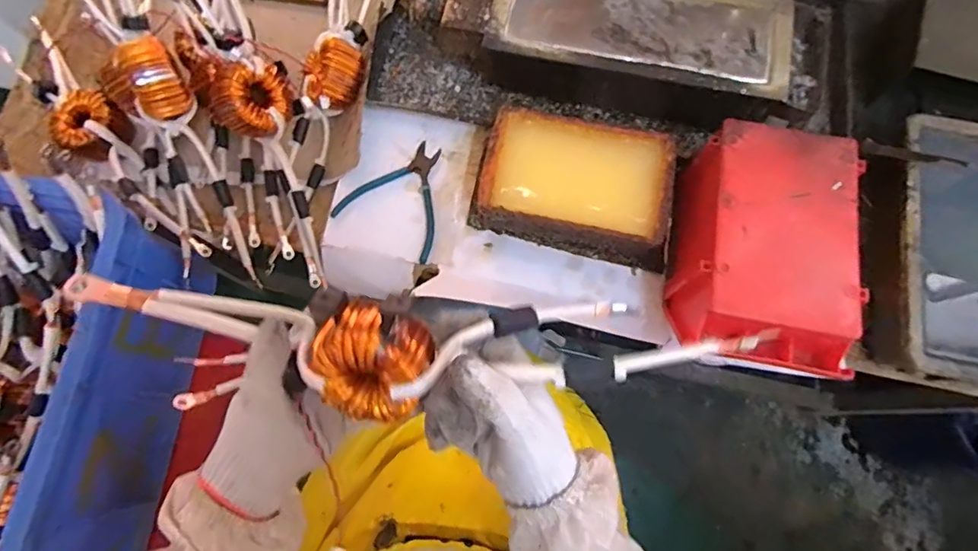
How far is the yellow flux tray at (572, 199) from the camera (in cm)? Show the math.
Edge pixels: (480, 167), (672, 206)
Actual span across the line of sight: about 22.3 cm
Span in the image = sqrt((672 - 480)^2 + (206 - 167)^2) = 196 px
Focal length: about 510 px
Depth = focal length * actual span / span in the image = 510 * 22.3 / 196 = 58.0 cm
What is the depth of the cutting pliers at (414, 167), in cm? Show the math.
Edge pixels: (330, 216), (441, 149)
Actual span across the line of sight: about 15.5 cm
Span in the image = sqrt((441 - 330)^2 + (216 - 149)^2) = 130 px
Depth = focal length * actual span / span in the image = 510 * 15.5 / 130 = 60.8 cm
